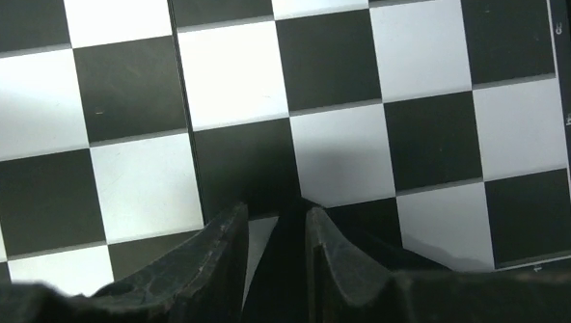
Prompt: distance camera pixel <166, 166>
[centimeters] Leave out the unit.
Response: 15.0

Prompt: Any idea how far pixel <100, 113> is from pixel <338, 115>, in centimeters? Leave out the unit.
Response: 8.6

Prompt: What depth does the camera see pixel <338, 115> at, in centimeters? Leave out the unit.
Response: 15.3

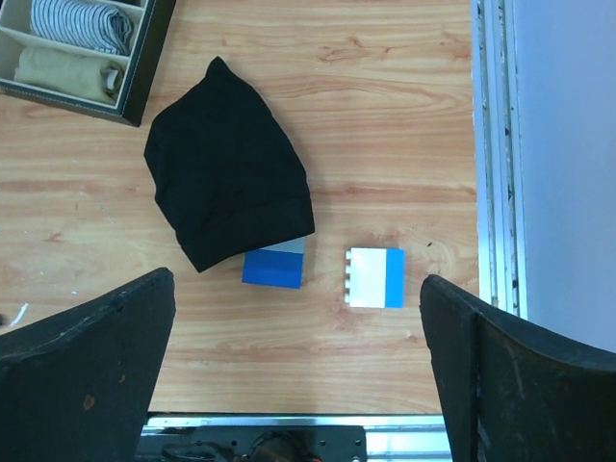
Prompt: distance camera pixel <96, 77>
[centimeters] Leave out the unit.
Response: 45.1

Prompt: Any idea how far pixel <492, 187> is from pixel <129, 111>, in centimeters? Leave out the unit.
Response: 44.3

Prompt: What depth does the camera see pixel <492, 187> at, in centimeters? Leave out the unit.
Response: 50.8

